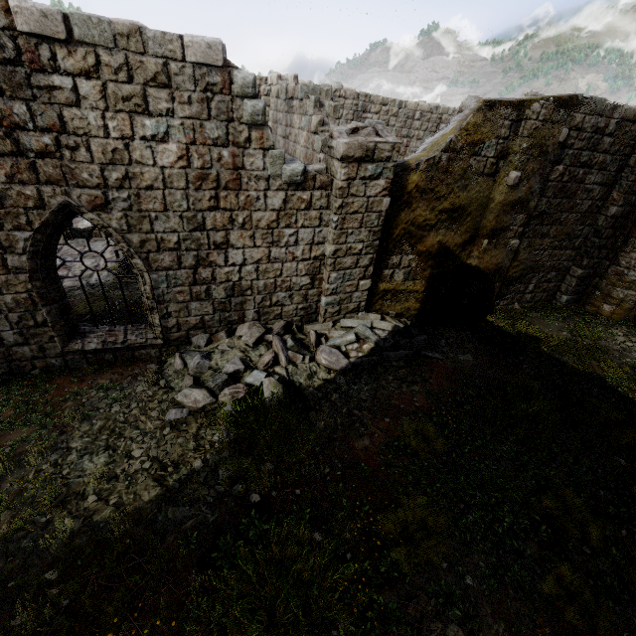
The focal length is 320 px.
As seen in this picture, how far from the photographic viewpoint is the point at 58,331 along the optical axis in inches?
274

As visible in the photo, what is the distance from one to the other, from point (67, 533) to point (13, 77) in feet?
22.0

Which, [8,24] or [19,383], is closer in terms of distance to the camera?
[8,24]

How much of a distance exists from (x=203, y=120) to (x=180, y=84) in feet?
1.92

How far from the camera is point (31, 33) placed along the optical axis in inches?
180

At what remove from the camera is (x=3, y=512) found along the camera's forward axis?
4695mm

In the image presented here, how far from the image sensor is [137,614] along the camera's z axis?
373 cm

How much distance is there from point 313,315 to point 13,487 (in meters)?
6.70

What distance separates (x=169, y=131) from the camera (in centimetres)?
569

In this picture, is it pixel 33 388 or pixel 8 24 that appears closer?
pixel 8 24

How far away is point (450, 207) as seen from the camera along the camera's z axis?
8.33 metres

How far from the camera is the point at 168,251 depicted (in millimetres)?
6793

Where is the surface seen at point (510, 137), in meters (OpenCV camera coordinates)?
(4.74, -4.45, 7.84)

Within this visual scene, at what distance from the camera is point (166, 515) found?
15.7 ft

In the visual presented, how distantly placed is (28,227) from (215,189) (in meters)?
3.40

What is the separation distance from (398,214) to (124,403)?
24.9 ft

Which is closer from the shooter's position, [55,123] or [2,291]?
[55,123]

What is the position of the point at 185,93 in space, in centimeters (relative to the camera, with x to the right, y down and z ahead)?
(-228, -386, 548)

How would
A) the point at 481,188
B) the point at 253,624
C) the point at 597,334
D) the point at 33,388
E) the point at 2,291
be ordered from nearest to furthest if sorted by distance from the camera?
the point at 253,624 → the point at 2,291 → the point at 33,388 → the point at 481,188 → the point at 597,334

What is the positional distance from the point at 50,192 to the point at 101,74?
2.19m

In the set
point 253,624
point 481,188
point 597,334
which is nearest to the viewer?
point 253,624

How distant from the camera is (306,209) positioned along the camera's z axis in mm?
7188

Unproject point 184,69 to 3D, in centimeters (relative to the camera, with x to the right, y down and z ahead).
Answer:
(-223, -416, 531)
